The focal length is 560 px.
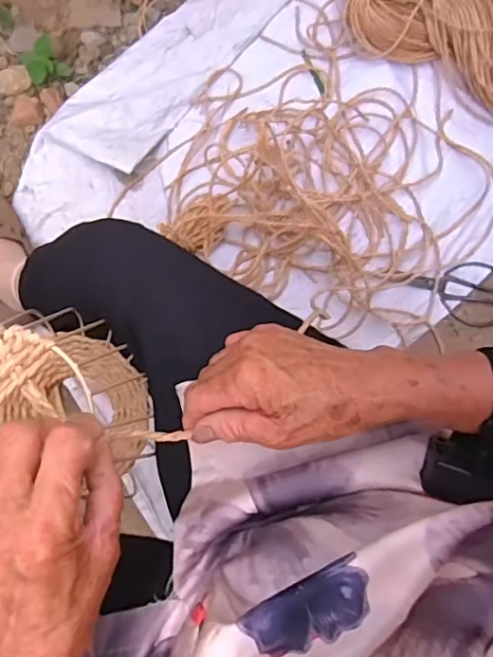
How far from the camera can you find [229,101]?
0.943 m

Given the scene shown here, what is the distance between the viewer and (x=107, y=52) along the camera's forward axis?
94.4 centimetres

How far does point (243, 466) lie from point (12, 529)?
0.184m

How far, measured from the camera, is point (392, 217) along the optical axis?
35.88 inches

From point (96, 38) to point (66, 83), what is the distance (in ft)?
0.350

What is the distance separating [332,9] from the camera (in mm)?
953

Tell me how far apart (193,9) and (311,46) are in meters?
0.222

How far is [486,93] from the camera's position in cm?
93.7

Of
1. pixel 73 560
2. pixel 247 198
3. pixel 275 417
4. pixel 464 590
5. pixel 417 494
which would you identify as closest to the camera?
pixel 464 590

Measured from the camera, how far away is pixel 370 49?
3.051 feet

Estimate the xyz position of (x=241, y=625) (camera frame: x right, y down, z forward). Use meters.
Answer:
(-0.003, 0.134, 0.281)

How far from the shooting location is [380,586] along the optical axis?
11.76 inches

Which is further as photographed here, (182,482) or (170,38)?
(170,38)

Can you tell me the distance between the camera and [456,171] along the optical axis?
94.0 centimetres

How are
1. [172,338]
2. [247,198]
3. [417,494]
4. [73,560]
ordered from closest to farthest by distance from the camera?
[73,560]
[417,494]
[172,338]
[247,198]

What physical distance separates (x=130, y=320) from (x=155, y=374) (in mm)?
46

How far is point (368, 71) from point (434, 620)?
3.022 ft

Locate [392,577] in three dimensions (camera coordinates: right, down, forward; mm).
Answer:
(72, 120, 301)

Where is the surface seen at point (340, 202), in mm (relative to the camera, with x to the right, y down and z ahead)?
(155, -213, 907)

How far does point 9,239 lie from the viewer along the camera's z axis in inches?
32.35

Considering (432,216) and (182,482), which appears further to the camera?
(432,216)

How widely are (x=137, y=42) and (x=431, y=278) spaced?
64.6cm

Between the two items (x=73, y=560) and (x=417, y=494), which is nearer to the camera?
(x=73, y=560)
